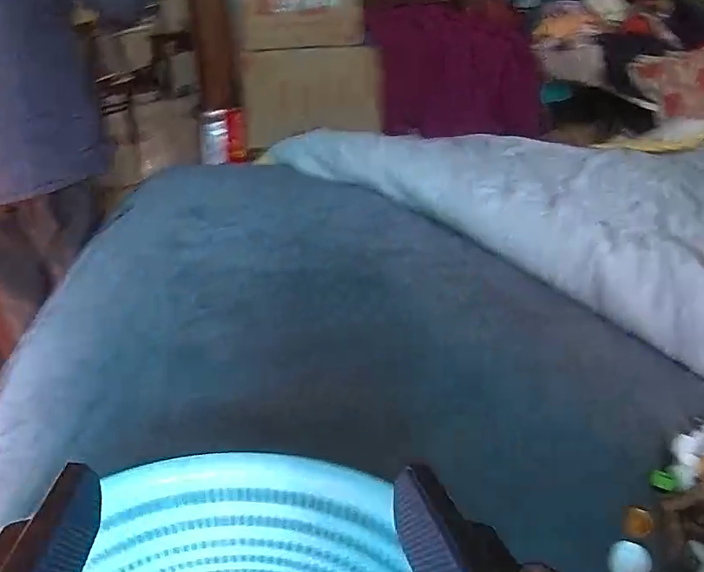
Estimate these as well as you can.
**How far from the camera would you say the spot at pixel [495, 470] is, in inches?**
20.2 in

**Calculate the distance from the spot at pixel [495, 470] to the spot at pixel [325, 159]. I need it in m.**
0.878 m

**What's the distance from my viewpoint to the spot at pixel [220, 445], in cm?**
51.9 cm

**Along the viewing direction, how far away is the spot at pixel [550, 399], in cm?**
61.2 cm

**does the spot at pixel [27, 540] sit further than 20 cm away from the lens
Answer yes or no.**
no

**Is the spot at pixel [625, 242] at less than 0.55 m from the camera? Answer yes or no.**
no

